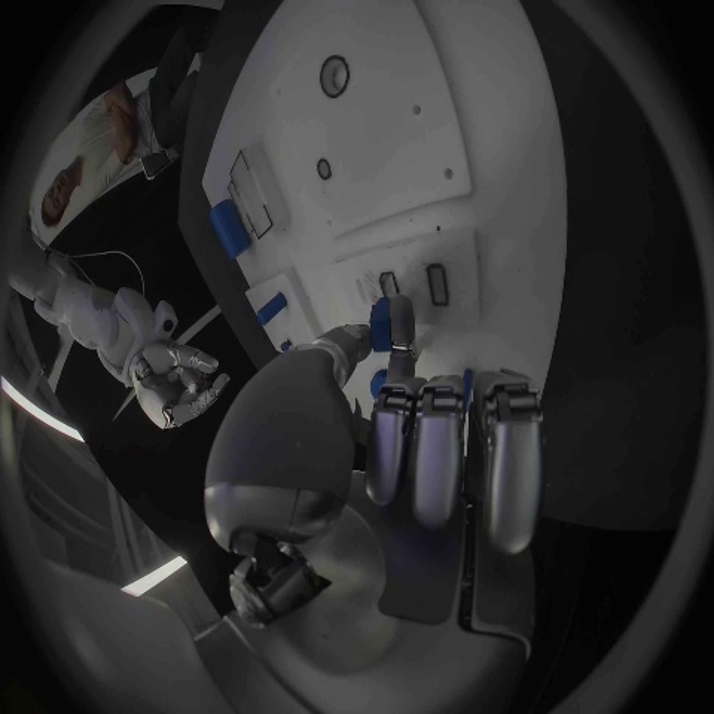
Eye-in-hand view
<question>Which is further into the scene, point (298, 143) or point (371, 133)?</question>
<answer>point (298, 143)</answer>
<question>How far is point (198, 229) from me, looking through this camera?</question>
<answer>approx. 0.36 meters</answer>
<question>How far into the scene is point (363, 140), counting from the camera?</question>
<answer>approx. 0.09 meters</answer>
